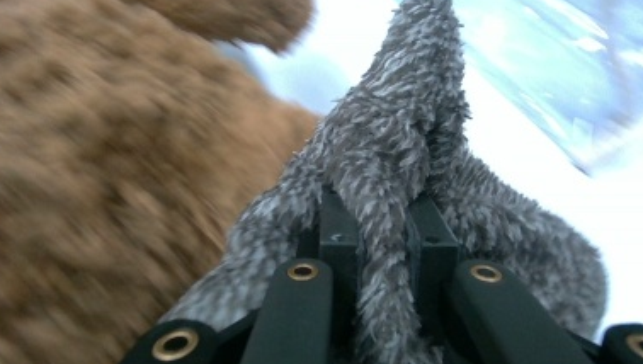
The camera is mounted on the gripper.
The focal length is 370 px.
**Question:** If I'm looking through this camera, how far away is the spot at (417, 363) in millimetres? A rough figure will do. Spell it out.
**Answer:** Sixty-nine millimetres.

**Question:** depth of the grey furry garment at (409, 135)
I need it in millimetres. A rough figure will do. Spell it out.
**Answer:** Ninety-one millimetres.

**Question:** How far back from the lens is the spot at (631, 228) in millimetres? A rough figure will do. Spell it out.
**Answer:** One hundred sixty-five millimetres.

